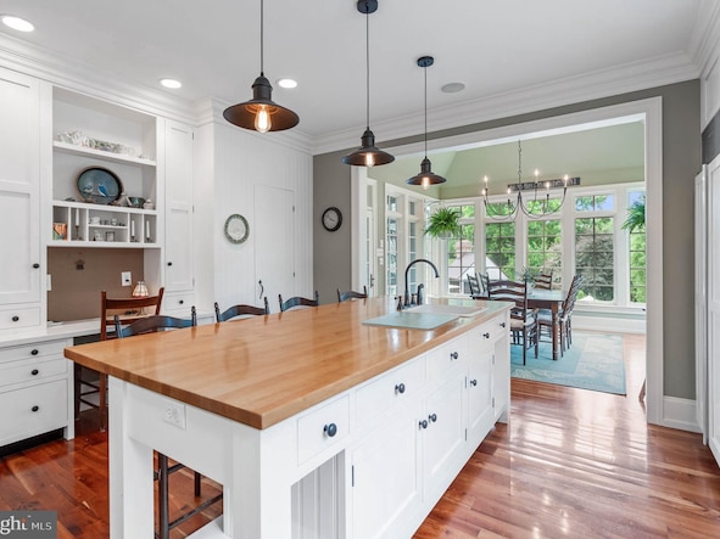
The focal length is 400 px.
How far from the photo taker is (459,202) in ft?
26.3

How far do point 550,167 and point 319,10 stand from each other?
5778mm

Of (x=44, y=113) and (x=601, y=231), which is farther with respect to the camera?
(x=601, y=231)

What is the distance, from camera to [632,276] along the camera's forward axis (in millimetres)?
6651

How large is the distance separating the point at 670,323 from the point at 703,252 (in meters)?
0.74

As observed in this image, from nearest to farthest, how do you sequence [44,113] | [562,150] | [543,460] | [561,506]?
[561,506] < [543,460] < [44,113] < [562,150]

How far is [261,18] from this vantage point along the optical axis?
8.10 ft

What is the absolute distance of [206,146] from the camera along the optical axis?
3.91m

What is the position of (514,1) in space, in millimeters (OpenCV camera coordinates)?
(914, -1584, 2394)

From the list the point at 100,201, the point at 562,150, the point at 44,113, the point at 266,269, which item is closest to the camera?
the point at 44,113

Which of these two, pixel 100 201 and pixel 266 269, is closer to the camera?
pixel 100 201

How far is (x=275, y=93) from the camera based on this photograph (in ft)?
12.1

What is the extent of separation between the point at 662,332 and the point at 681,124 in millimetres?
1570

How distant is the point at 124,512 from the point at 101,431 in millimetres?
2038

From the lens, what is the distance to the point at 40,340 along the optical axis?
2.72m

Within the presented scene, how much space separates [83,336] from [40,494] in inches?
51.1

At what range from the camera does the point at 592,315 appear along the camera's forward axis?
6850 millimetres

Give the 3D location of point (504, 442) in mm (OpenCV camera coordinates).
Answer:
(981, 1171, 2742)

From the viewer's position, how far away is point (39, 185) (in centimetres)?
289

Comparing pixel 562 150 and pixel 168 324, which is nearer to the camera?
pixel 168 324

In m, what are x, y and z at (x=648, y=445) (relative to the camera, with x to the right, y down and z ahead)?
(1.92, 1.18, 2.70)

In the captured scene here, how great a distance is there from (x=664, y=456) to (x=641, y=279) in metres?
4.91

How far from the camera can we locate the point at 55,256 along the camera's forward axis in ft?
10.7
